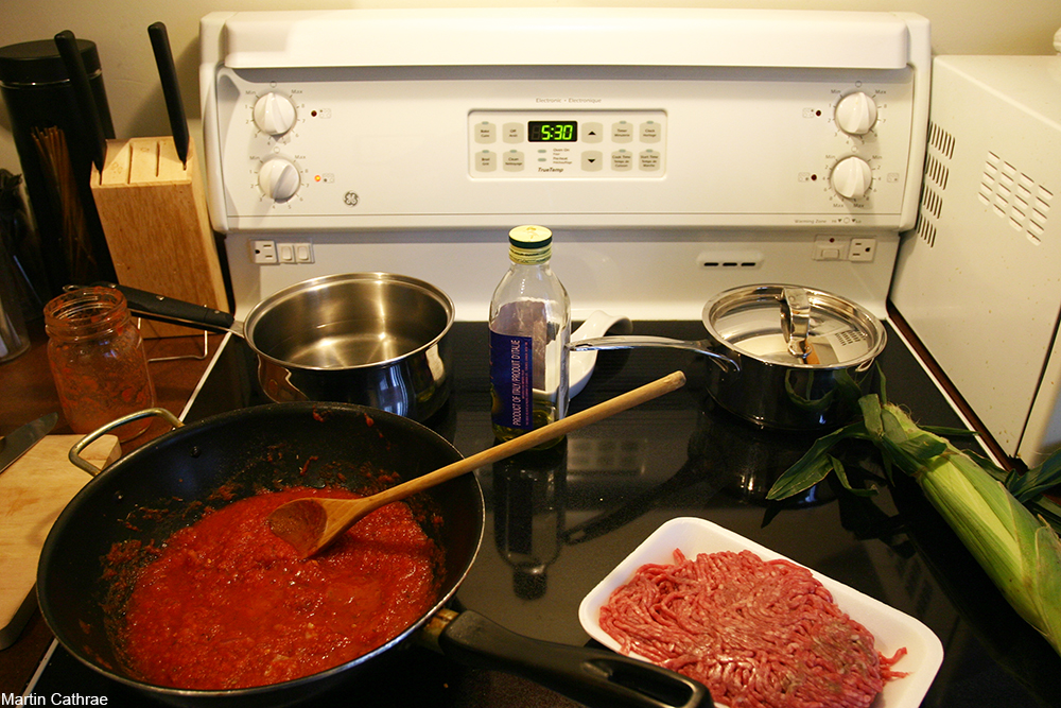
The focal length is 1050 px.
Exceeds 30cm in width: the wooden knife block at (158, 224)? no
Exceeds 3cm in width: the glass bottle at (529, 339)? yes
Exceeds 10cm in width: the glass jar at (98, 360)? no
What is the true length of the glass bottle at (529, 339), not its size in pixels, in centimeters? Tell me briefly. Tip to tip, the glass bottle at (529, 339) measures about 18.1cm.
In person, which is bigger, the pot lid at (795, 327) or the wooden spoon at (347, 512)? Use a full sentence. Measured along its longest side, the larger of the pot lid at (795, 327) and the wooden spoon at (347, 512) is the wooden spoon.
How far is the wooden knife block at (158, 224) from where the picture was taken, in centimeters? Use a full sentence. The wooden knife block at (158, 224) lies at roughly 104.1cm from the camera.
